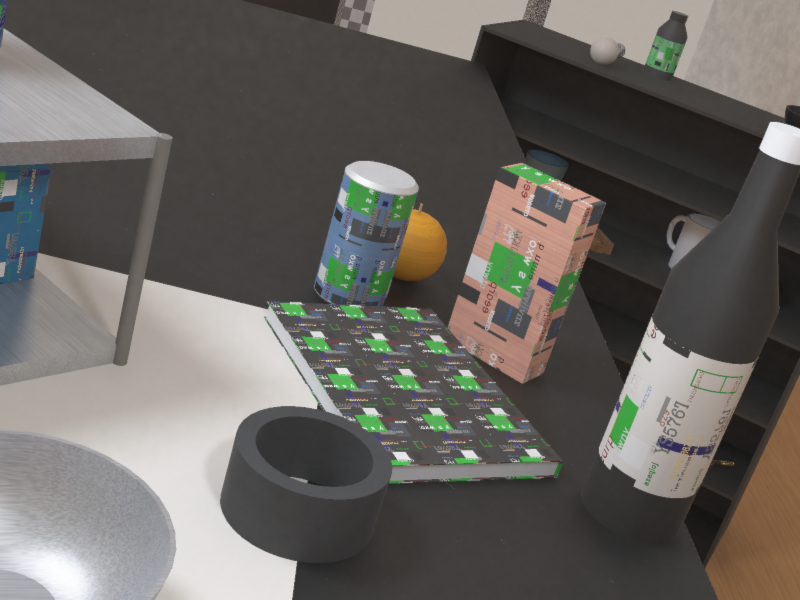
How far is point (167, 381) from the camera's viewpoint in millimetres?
862

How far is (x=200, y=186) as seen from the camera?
1.220m

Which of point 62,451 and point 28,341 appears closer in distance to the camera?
point 62,451

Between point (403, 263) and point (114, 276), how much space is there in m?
0.271

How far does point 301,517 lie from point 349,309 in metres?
0.335

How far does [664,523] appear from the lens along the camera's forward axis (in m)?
0.839

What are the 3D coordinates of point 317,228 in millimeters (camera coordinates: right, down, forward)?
(-84, -73, 1204)

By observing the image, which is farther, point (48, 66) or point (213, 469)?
point (48, 66)

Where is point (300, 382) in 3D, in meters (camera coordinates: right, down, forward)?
(-0.077, 0.064, 0.913)

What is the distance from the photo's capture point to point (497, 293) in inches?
39.81

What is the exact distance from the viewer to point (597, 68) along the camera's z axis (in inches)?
79.84

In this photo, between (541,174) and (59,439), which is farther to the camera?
(541,174)

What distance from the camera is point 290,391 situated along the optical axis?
0.897m

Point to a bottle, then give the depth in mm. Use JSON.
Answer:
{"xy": [695, 358], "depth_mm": 785}

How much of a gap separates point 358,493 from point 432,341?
12.04 inches

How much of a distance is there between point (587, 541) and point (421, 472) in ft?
0.409

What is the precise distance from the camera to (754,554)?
2.254 meters

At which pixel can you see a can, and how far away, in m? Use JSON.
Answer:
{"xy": [365, 234], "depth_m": 1.014}

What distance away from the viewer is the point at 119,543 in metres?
0.643
